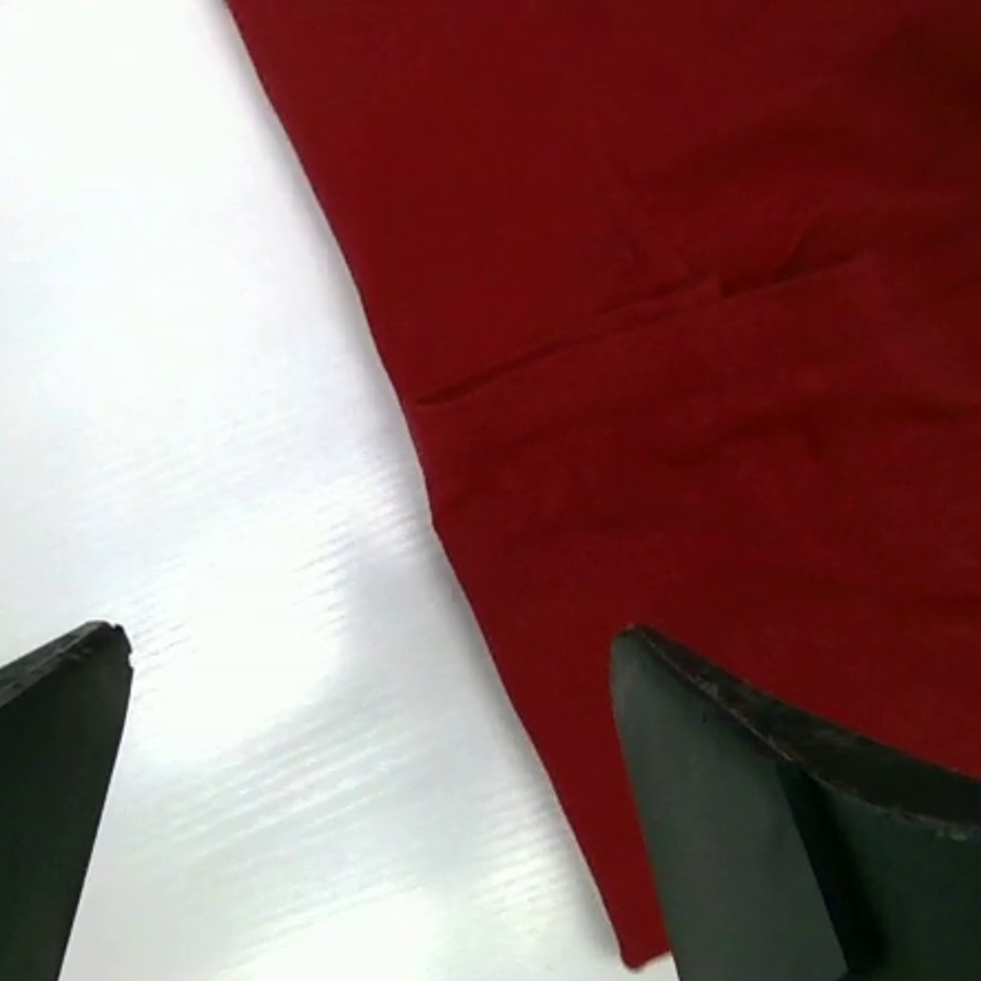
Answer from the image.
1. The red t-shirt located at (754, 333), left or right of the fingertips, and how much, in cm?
right by 11.6
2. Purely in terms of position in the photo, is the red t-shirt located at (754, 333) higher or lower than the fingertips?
higher
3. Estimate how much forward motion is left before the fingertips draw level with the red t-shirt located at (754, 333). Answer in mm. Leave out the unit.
141
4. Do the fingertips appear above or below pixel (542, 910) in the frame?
above
